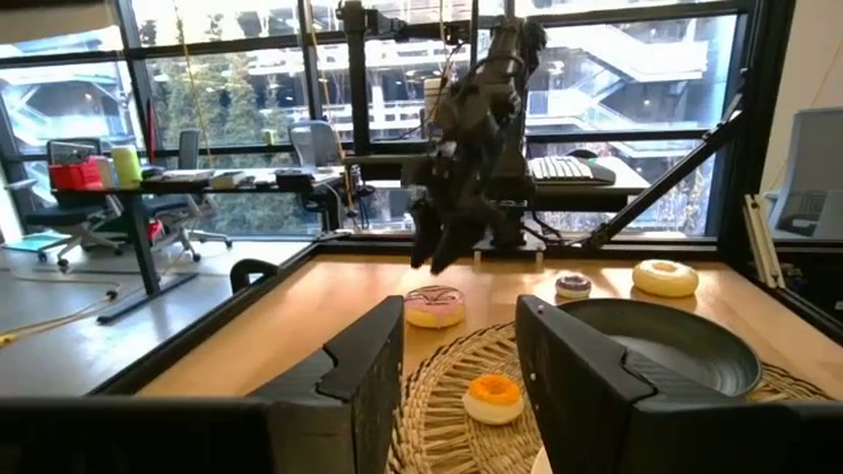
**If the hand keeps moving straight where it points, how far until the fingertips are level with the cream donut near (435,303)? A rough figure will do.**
382 mm

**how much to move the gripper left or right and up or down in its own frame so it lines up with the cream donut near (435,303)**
right by 1 mm, then down by 201 mm

